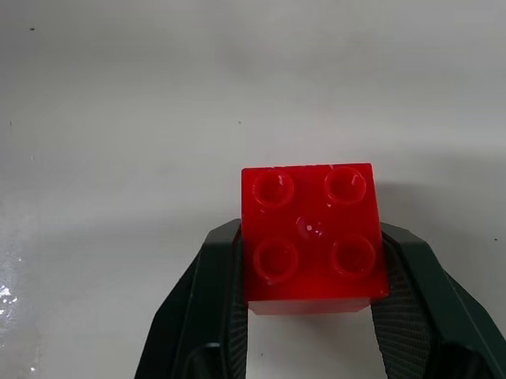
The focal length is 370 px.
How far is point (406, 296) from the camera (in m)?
0.07
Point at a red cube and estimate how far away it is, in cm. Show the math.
Location: (311, 230)
Edges: (243, 242), (381, 236)
Size in the image = √((381 − 243)² + (242 − 236)²) = 138 px
Real size ≈ 3.0 cm
Depth = focal length × real size / size in the image = 370 × 3.0 / 138 = 8.0 cm
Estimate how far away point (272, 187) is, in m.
0.08
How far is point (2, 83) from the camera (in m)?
0.13
